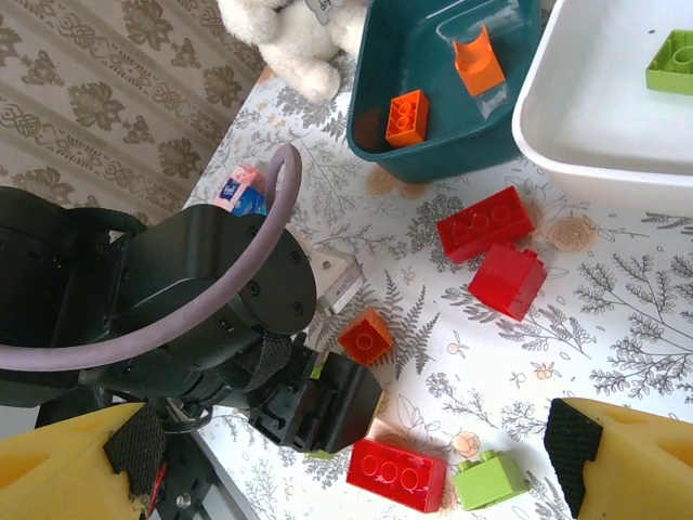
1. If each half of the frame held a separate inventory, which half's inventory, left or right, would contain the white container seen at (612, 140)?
right
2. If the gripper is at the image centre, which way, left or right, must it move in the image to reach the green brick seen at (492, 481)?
right
